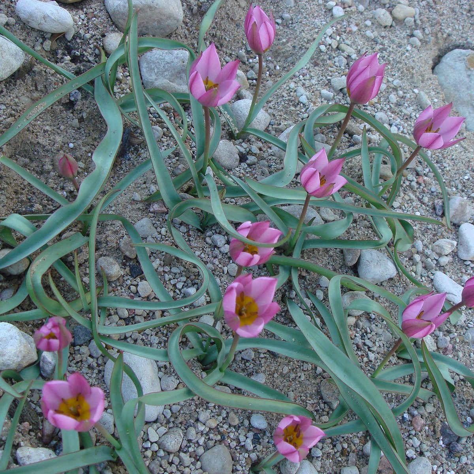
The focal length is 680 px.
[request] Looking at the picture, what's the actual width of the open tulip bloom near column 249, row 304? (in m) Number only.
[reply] 0.040
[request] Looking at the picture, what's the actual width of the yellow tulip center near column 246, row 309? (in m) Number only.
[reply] 0.015
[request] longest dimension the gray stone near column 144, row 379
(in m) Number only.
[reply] 0.055
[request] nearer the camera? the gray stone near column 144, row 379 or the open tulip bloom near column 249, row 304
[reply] open tulip bloom
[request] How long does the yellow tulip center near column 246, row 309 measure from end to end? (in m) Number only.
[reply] 0.022
